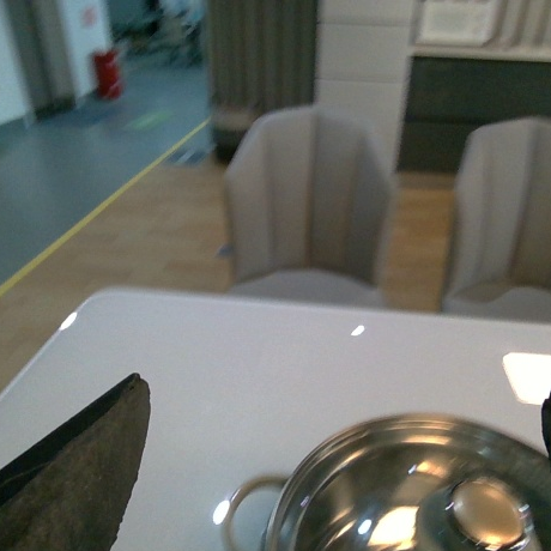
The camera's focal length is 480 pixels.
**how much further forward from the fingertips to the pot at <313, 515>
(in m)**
0.141 m.

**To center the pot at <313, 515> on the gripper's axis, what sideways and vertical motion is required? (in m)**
Right by 0.001 m; down by 0.241 m.

